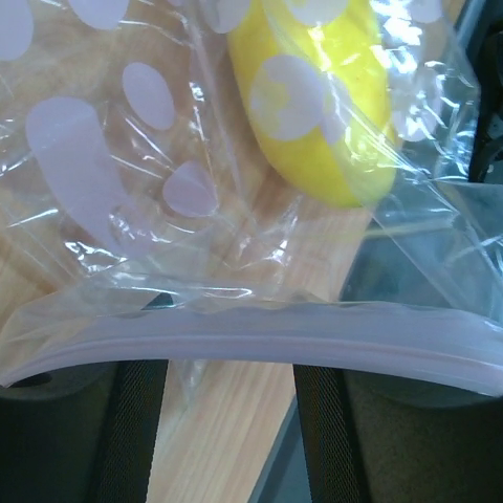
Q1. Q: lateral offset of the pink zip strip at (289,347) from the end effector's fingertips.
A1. Right 0.6 inches.

